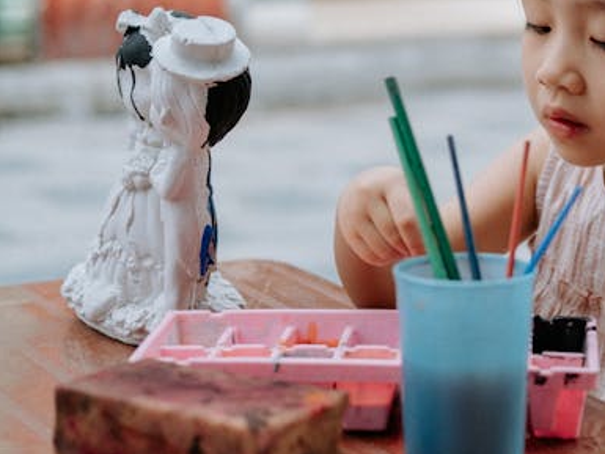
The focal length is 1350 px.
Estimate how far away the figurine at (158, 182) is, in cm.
110.4
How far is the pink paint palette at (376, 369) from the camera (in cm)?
97.0
